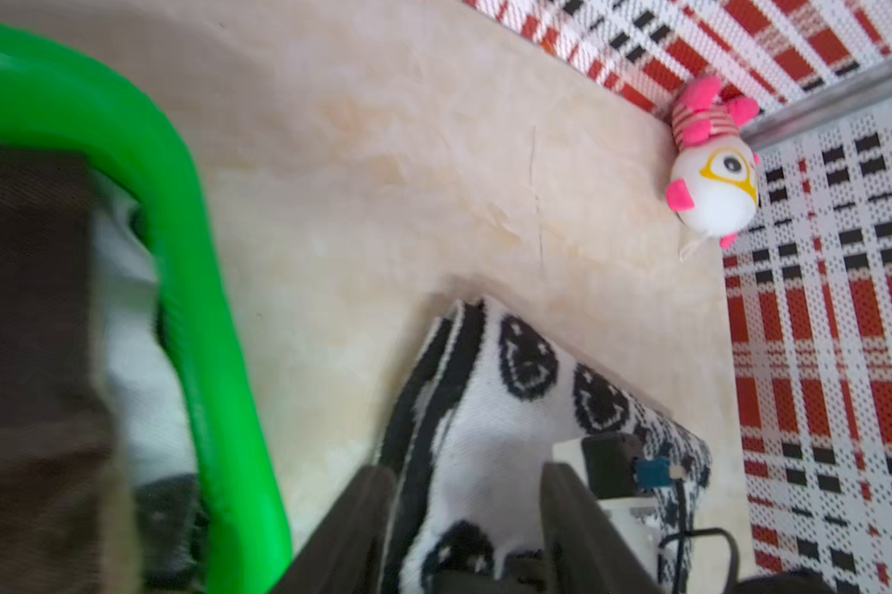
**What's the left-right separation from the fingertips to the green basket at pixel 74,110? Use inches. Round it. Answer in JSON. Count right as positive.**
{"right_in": -6}

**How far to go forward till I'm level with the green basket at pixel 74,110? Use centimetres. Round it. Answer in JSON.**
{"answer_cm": 10}

